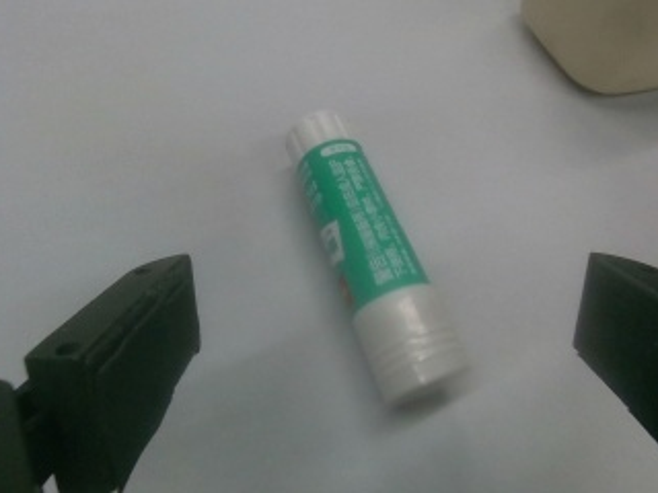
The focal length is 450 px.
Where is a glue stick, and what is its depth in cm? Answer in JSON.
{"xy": [375, 251], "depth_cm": 12.9}
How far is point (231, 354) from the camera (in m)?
0.133
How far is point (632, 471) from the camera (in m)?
0.130
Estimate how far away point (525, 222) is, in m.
0.173
